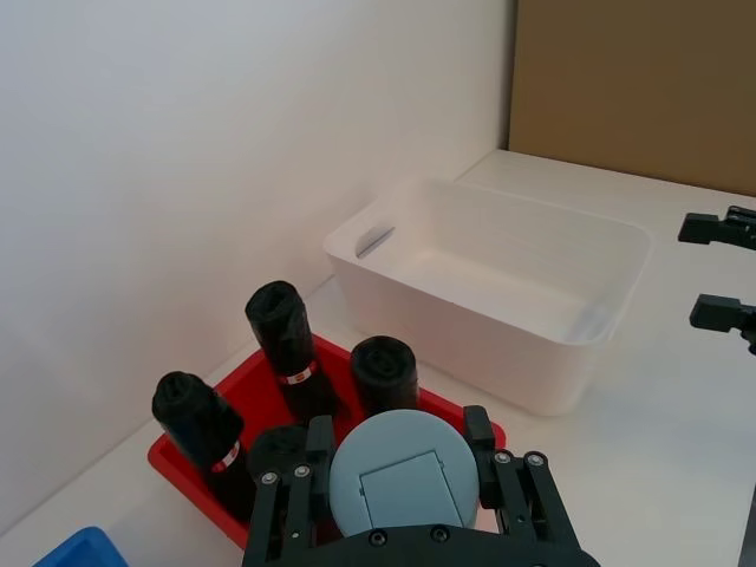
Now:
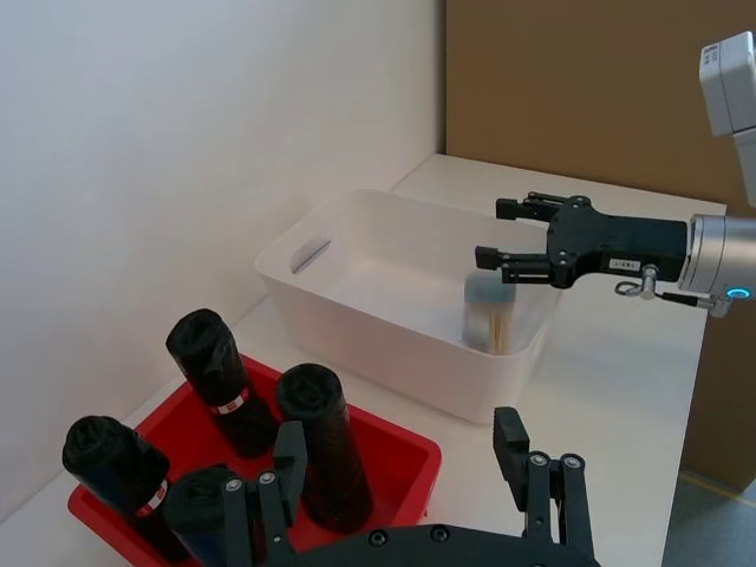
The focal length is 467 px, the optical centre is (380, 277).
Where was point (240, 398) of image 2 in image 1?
[308, 370]
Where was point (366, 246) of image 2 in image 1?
[429, 235]
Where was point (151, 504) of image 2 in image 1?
[225, 462]
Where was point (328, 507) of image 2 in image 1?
hidden
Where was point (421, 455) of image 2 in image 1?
hidden
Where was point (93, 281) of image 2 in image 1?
[176, 252]
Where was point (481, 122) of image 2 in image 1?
[548, 116]
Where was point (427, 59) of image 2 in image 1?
[496, 52]
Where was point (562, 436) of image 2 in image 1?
[629, 434]
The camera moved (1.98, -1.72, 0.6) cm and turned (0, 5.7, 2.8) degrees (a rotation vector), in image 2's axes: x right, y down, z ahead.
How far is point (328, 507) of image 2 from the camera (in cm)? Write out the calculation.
Match in image 1: hidden, so can't triangulate
Depth ~ 34.6 cm
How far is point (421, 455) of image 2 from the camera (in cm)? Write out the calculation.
Match in image 1: hidden, so can't triangulate
Depth ~ 36.1 cm
